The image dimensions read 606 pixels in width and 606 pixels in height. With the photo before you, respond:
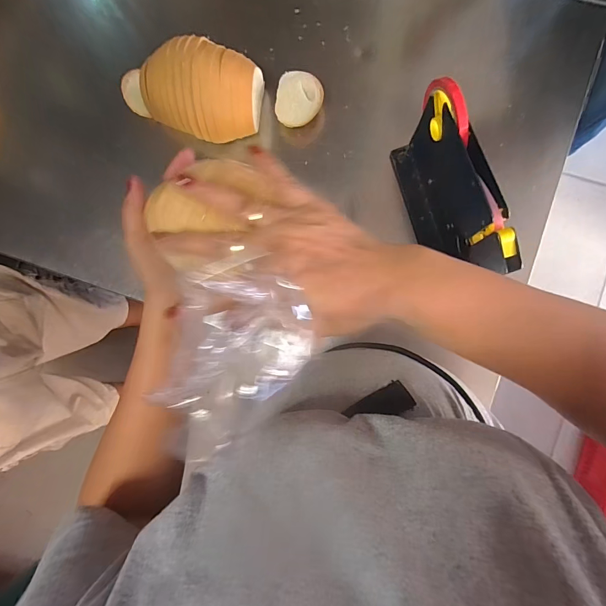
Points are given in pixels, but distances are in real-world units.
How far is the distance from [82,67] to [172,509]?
4.133 feet

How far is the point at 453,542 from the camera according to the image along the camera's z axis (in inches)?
6.26

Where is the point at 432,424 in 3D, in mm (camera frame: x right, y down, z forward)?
(81, 75, 213)

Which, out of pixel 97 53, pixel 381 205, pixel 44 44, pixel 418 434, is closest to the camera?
pixel 418 434

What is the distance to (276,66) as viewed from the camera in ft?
1.690

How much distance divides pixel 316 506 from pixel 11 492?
5.522 feet

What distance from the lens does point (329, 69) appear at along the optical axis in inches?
20.11

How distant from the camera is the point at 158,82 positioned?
0.451 m

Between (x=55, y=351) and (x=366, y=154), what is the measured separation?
794mm

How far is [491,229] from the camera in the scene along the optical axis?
342 mm

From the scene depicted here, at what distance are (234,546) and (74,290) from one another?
82.1 cm

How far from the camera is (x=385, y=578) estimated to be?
0.148 metres

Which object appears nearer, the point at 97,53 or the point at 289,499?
the point at 289,499

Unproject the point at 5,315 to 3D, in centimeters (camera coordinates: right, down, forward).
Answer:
(-51.6, 2.1, 59.5)

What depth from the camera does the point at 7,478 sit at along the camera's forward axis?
1.276m

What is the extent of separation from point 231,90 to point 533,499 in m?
0.503

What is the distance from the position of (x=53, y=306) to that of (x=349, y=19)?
78.5 centimetres

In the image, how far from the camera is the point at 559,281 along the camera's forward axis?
1.162 m

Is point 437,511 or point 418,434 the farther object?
point 418,434

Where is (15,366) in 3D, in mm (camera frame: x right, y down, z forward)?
(-497, 109, 593)

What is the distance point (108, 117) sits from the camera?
111.2cm

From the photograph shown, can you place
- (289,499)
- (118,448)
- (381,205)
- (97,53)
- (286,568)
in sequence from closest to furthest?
1. (286,568)
2. (289,499)
3. (118,448)
4. (381,205)
5. (97,53)

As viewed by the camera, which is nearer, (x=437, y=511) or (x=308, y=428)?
(x=437, y=511)
